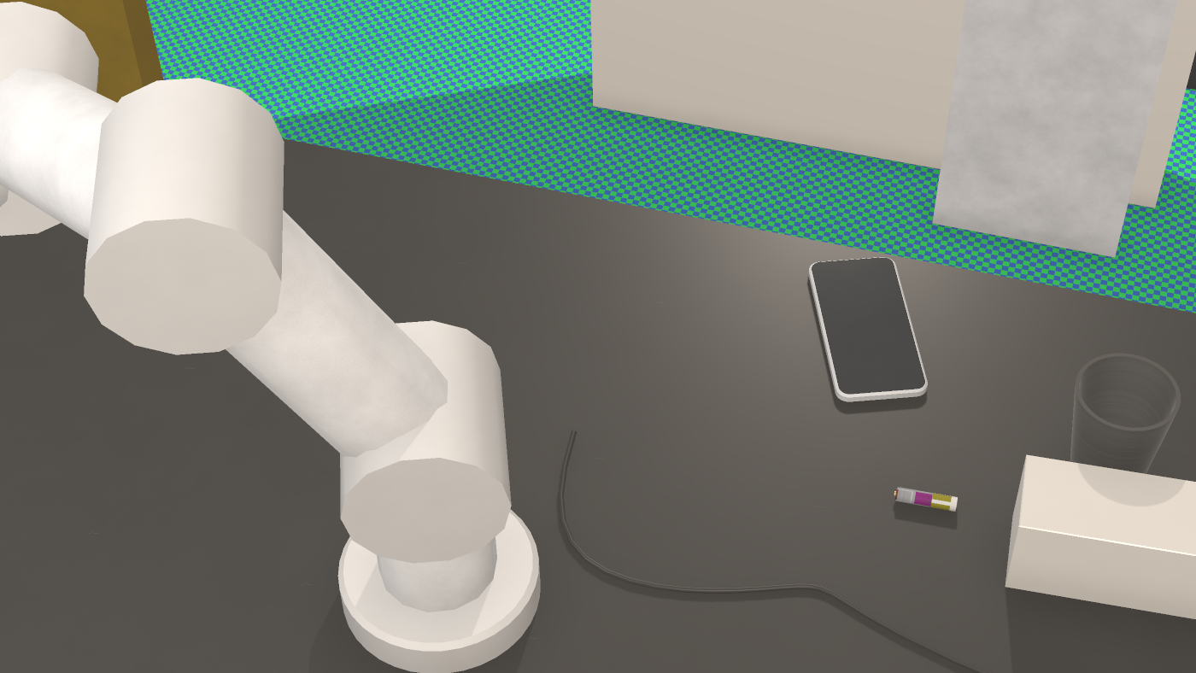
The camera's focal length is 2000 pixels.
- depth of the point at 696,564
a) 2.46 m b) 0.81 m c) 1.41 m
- c
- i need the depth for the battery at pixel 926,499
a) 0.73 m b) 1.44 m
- b
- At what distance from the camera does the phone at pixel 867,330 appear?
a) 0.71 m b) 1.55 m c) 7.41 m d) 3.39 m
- b
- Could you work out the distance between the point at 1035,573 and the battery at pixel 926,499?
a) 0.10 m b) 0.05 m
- a
